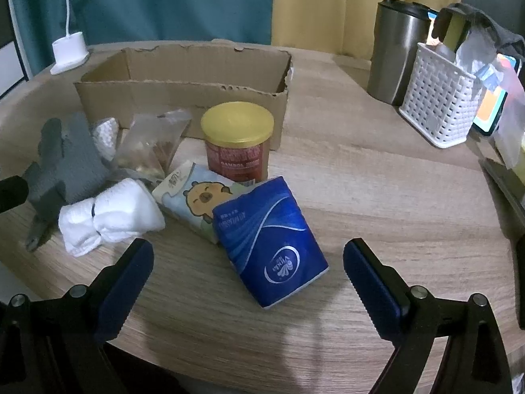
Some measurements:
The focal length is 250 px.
Input: Turn the picture a quarter turn clockwise: would the blue tissue pack be above or below the white desk lamp?
Output: below
Input: If I tell someone to run a cable straight from the camera to one object, which needs more cable, the blue tissue pack or the white desk lamp?
Output: the white desk lamp
Input: If the white desk lamp tows the blue tissue pack behind it, which way is the pair heading in the image, right or left?
Output: left
Input: Taking x to grow rightward, would the offset dx = x_object - x_centre for the torn cardboard box seen at (x=163, y=65) be positive or negative?
Output: negative
